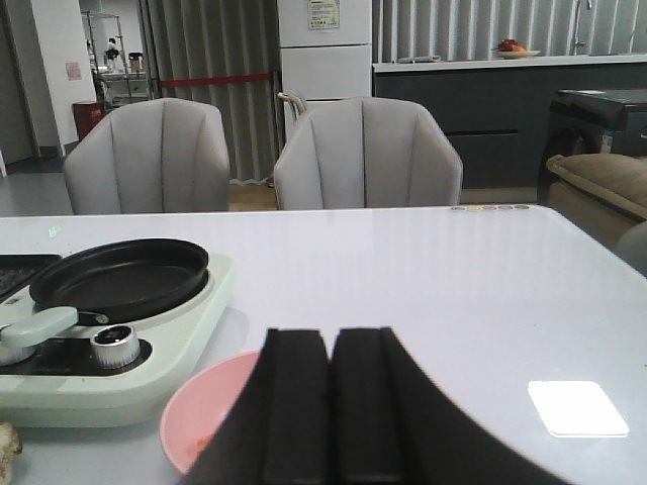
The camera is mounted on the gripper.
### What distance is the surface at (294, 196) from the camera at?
Its depth is about 134.5 centimetres.

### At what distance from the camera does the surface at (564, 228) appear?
80.4 centimetres or so.

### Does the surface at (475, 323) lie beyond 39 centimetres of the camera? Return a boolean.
True

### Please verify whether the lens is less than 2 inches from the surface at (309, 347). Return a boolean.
False

